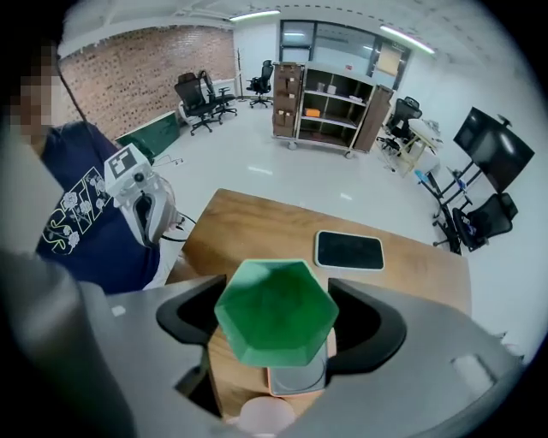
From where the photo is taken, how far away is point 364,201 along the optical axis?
126.1cm

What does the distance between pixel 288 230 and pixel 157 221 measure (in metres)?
0.242

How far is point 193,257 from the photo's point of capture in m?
0.227

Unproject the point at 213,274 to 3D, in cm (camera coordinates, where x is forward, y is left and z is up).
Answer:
(21.4, 11.9, -11.0)

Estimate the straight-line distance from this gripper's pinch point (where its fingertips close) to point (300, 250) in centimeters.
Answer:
15.3

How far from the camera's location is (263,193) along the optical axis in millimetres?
1271

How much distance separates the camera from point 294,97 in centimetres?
108.3

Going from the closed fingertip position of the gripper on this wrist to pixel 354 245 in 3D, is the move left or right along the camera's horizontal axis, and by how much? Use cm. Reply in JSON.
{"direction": "right", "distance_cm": 16.9}

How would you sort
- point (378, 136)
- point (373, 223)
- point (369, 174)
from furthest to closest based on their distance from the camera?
point (378, 136) > point (369, 174) > point (373, 223)

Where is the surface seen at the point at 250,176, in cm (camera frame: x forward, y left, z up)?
(139.0, 29.8, 43.5)

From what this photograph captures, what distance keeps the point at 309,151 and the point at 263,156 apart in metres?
0.656

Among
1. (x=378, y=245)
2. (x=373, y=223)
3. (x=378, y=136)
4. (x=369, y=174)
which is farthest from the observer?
(x=378, y=136)

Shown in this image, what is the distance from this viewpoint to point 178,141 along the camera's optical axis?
6.266ft

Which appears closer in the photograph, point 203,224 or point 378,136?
point 203,224

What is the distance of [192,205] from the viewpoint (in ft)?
3.869

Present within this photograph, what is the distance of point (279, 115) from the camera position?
1.306 meters

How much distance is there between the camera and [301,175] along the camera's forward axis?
1.416 metres

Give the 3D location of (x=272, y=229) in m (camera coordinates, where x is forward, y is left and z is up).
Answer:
(0.270, 0.009, -0.030)

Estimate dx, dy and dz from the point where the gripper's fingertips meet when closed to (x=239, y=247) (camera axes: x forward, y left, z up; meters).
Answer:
(0.141, 0.069, -0.012)

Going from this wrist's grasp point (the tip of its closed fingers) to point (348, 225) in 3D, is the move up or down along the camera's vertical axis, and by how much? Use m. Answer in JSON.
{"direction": "up", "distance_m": 0.030}

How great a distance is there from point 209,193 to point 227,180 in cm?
25.2

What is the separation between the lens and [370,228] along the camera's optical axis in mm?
274

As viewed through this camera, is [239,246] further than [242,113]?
No

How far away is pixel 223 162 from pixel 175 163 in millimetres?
844

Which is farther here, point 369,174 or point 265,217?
point 369,174

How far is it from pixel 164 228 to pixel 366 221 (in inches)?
57.10

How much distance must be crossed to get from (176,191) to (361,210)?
6.819 ft
